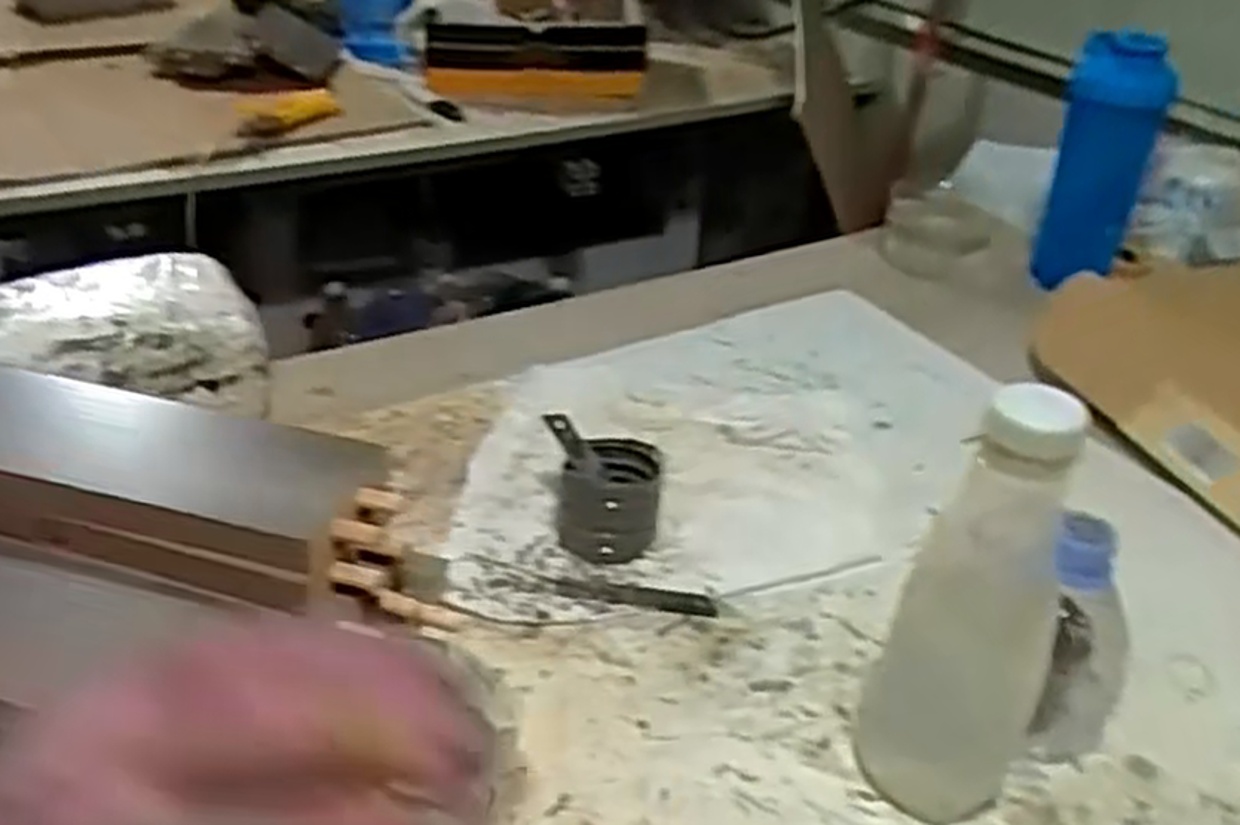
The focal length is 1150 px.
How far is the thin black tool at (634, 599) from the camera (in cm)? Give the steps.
Edges: (549, 582), (719, 607)
Physical span across the view: about 10.4 cm
Apparent span = sqrt((719 - 549)^2 + (607 - 582)^2) = 172 px
Distance from the camera = focal length * physical span / apparent span = 1150 * 10.4 / 172 = 69.5 cm
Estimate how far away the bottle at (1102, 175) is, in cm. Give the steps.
Edges: (1135, 30), (1049, 289)
Physical span across the view: about 23.8 cm
Apparent span = sqrt((1135 - 1049)^2 + (289 - 30)^2) = 273 px
Distance from the camera = focal length * physical span / apparent span = 1150 * 23.8 / 273 = 100.3 cm
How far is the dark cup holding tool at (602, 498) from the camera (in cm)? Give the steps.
Edges: (545, 415), (638, 558)
Physical span across the view: about 10.9 cm
Apparent span = sqrt((638 - 545)^2 + (558 - 415)^2) = 171 px
Distance from the camera = focal length * physical span / apparent span = 1150 * 10.9 / 171 = 73.3 cm
